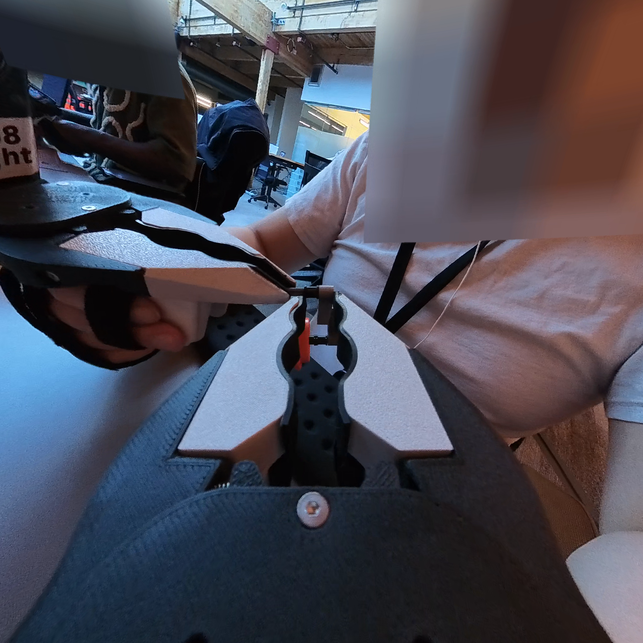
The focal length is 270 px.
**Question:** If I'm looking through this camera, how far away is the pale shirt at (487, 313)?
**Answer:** 0.256 metres

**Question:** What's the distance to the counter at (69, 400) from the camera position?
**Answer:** 0.199 metres

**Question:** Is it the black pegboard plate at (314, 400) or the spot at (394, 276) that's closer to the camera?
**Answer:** the black pegboard plate at (314, 400)

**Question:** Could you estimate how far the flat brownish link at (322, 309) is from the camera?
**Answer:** 0.146 metres

